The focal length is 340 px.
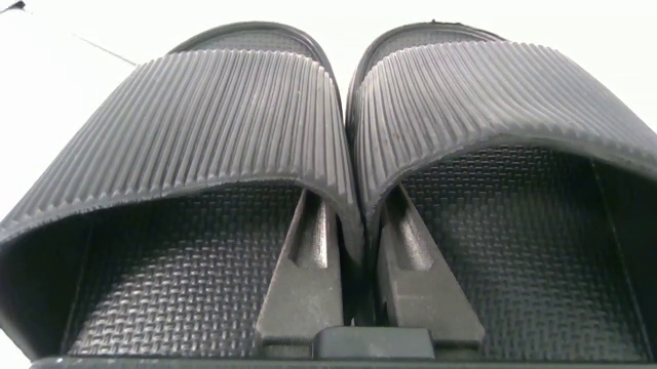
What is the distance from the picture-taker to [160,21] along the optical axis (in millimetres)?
373

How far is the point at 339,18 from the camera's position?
0.352m

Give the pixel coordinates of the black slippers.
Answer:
[329,133]
